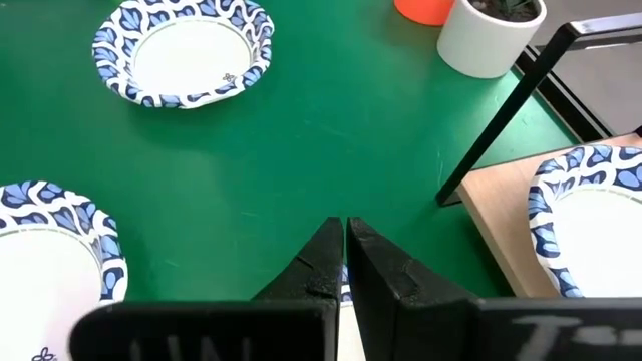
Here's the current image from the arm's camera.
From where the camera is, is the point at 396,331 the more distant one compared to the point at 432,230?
no
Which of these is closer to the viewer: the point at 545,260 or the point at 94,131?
point at 545,260
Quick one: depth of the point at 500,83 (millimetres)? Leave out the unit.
410
